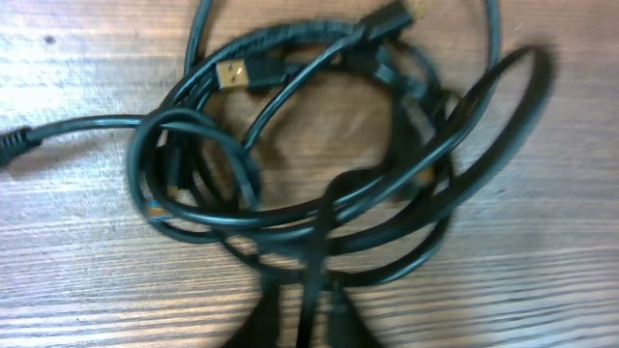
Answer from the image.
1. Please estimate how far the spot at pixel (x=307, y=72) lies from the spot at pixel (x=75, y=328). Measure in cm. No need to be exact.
About 17 cm apart.
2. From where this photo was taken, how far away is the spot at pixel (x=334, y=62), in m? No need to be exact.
The spot at pixel (x=334, y=62) sits about 0.16 m away.
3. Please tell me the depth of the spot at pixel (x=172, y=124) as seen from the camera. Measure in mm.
120 mm.
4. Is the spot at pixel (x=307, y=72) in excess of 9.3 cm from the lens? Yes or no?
Yes
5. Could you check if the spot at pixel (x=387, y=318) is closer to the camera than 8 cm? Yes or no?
No
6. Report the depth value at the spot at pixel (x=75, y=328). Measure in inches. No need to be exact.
Somewhere near 6 in.
